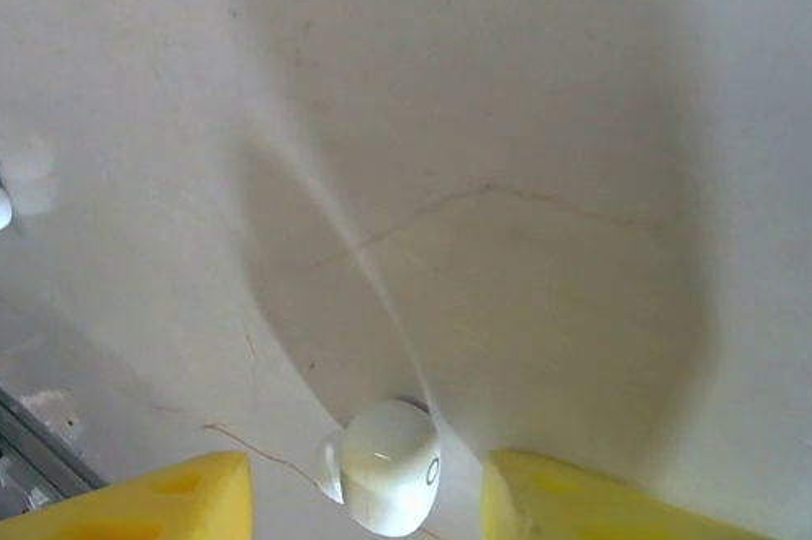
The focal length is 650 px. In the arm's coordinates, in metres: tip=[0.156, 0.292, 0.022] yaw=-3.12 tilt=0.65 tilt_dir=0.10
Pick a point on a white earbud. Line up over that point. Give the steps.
White earbud: at (388, 470)
Going straight down, the gripper lands at: (367, 483)
Error right in the picture ~ 0.003 m
Error up in the picture ~ 0.004 m
Picture right, in the arm's axes = (cos(yaw), sin(yaw)) = (cos(-3.12), sin(-3.12)) = (-1.000, -0.022)
Picture up, in the arm's axes = (-sin(yaw), cos(yaw)) = (0.022, -1.000)
Move = error right * picture right + error up * picture up = 0.003 * (-1.000, -0.022) + 0.004 * (0.022, -1.000) = (-0.003, -0.004) m
Goal = tip + move = (0.156, 0.292) + (-0.003, -0.004) = (0.153, 0.288) m
Distance to move = sqrt((-0.003)**2 + (-0.004)**2) = 0.005 m
Lined up before the move (within 0.02 m)? 0.005 < 0.02, so yes
